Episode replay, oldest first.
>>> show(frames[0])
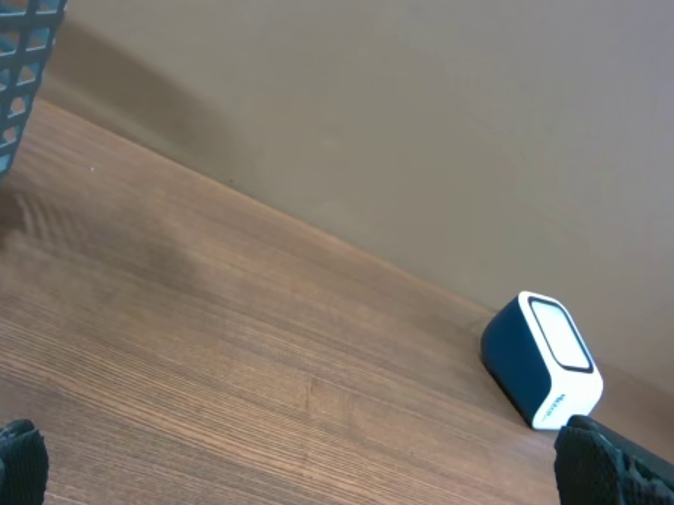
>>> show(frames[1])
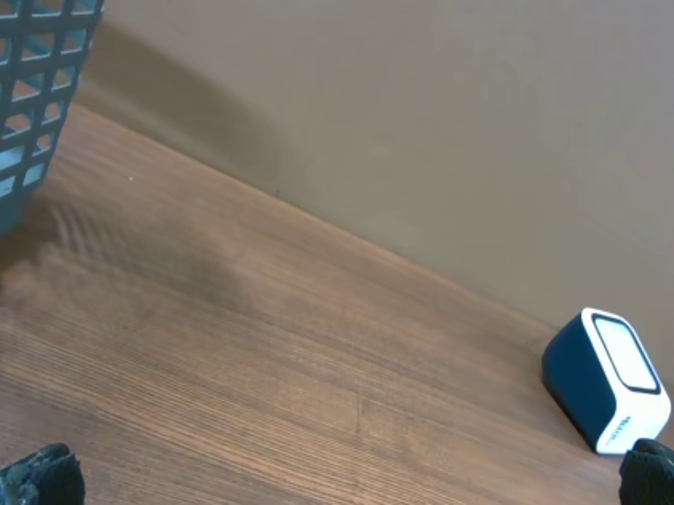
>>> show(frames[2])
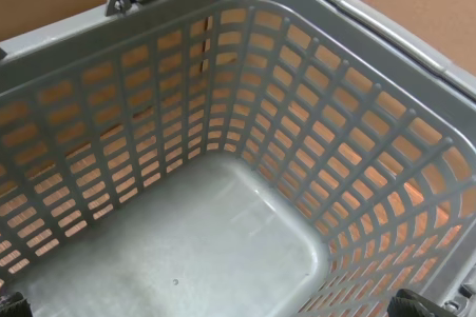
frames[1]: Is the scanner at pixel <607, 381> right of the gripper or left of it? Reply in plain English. That's right.
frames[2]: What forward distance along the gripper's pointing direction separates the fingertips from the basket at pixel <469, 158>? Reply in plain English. Around 6.2 inches to go.
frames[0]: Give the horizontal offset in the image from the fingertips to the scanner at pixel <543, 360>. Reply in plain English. Roughly 9.1 inches to the right for the scanner at pixel <543, 360>.
